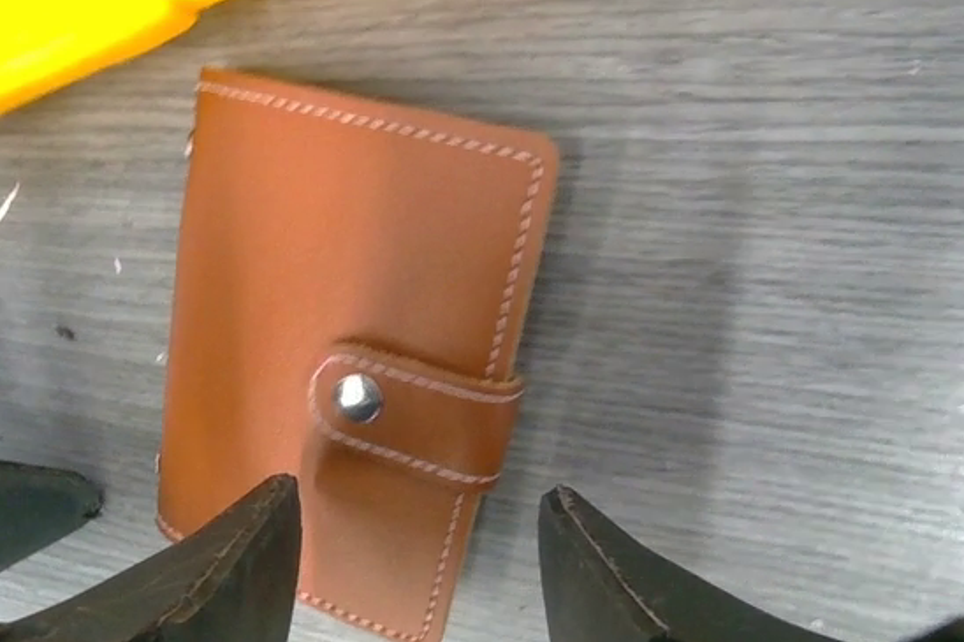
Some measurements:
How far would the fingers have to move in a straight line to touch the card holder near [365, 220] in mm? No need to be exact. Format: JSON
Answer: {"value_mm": 54}
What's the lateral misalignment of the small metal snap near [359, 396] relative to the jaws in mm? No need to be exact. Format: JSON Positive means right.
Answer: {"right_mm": -11}
